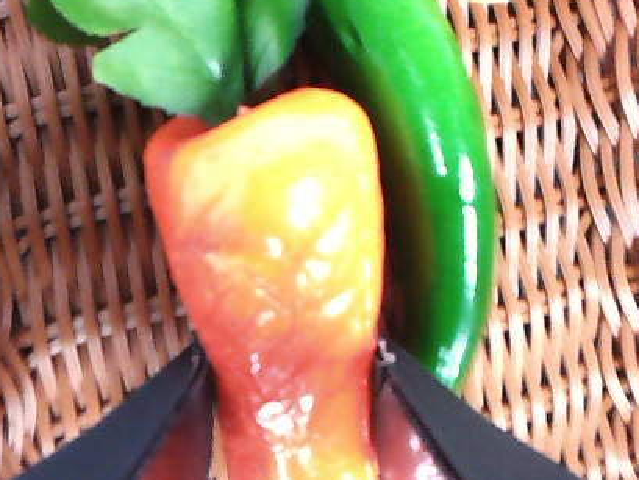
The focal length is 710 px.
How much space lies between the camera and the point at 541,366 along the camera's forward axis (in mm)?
172

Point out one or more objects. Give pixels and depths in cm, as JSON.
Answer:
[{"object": "carrot", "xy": [282, 246], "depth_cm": 10.2}, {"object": "green pepper", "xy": [422, 105], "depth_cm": 13.0}]

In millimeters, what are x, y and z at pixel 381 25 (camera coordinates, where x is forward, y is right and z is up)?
(127, 11, 39)

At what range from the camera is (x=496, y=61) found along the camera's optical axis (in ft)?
0.533

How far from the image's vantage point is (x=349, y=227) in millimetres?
105

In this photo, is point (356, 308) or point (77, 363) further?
point (77, 363)

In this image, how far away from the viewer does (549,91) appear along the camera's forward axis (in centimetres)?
16.4

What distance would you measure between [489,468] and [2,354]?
10.3 cm

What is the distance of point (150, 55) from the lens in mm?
108

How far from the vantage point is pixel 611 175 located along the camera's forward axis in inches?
6.42

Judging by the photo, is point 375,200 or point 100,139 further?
point 100,139

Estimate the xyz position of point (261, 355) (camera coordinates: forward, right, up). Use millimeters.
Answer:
(109, -9, -18)

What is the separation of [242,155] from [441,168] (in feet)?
0.155

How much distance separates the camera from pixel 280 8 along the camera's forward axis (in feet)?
0.376

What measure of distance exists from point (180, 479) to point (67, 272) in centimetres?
6.5

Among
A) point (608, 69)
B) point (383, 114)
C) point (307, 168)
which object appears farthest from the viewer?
point (608, 69)

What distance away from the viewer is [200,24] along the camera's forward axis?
11.0 cm

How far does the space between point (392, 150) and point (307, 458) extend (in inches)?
2.25
